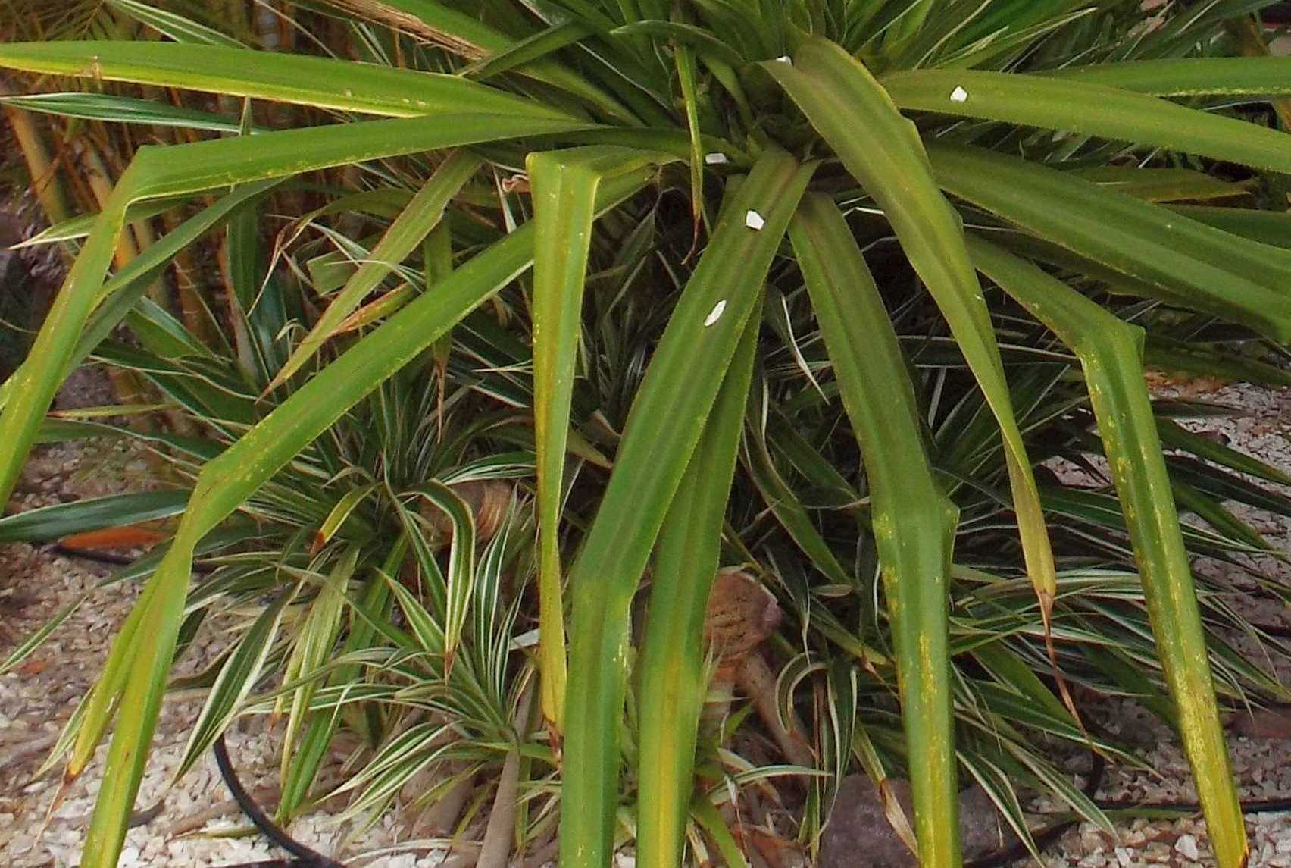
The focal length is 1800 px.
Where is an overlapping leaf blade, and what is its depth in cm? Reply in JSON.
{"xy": [920, 239], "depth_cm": 200.9}
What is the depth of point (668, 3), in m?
2.42
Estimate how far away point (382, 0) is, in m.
2.34
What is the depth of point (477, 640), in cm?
261.9
